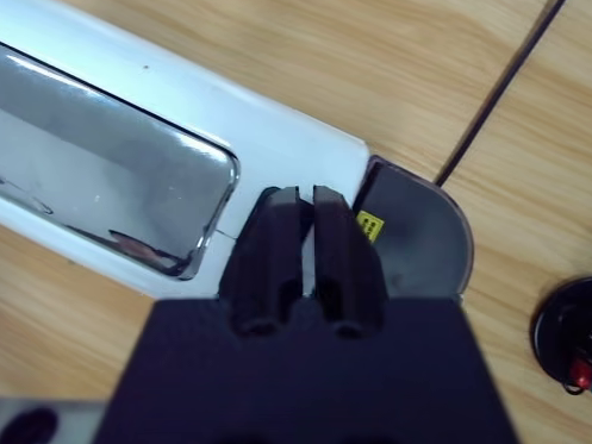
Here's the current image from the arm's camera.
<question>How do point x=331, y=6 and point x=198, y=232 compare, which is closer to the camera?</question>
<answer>point x=198, y=232</answer>
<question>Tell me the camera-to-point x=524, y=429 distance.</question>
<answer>about 0.352 meters</answer>
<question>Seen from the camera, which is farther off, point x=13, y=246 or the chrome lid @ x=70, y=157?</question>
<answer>point x=13, y=246</answer>
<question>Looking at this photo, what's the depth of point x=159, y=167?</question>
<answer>about 0.125 meters</answer>
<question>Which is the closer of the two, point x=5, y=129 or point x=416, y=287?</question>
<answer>point x=5, y=129</answer>
